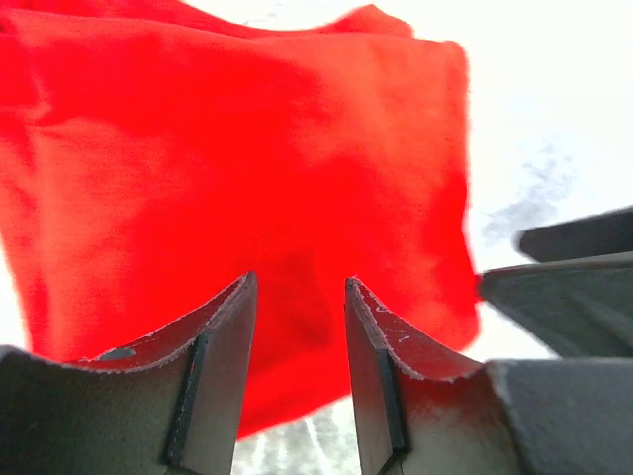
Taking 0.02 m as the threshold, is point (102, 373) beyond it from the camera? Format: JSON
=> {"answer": true}
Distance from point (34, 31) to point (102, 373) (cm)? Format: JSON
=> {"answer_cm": 17.2}
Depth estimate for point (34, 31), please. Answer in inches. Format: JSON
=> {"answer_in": 6.1}
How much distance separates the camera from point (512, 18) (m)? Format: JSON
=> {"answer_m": 0.301}
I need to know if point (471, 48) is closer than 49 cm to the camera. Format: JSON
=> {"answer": true}
